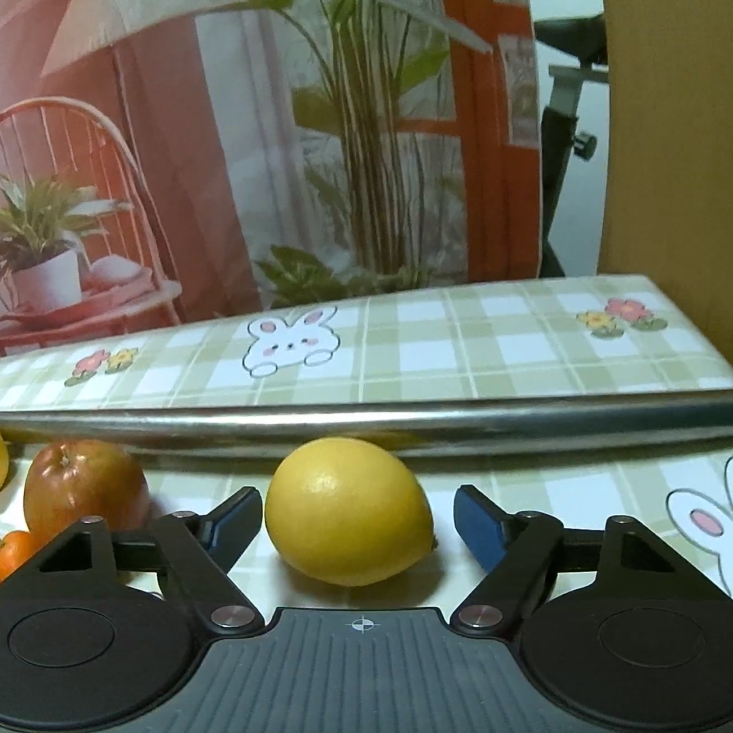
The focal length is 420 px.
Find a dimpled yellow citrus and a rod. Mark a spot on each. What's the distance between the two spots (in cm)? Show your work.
Dimpled yellow citrus: pixel (347, 515), depth ≈ 13.1 cm
Rod: pixel (663, 418), depth ≈ 16.9 cm
Difference in the image plane ≈ 15.6 cm
Depth difference = 16.9 - 13.1 = 3.8 cm
Total distance = sqrt(difference in the image plane^2 + depth difference^2) = sqrt(15.6^2 + 3.8^2) = 16.1 cm
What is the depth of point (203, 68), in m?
0.35
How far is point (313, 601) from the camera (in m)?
0.15
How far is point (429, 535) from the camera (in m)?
0.14
